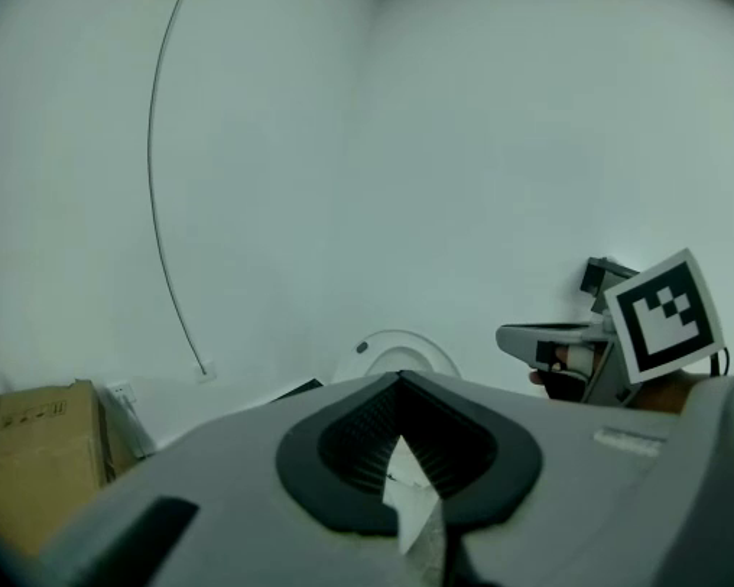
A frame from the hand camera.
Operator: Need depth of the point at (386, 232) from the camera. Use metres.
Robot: Roughly 0.822 metres.
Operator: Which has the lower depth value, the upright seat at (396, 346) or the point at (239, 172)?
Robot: The upright seat at (396, 346).
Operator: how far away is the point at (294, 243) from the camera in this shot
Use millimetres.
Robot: Roughly 895 millimetres.
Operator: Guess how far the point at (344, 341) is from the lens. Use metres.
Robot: Roughly 1.080 metres.
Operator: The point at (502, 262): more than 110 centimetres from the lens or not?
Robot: Nope.
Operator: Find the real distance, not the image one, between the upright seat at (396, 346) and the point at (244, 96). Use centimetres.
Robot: Roughly 89.5 centimetres.
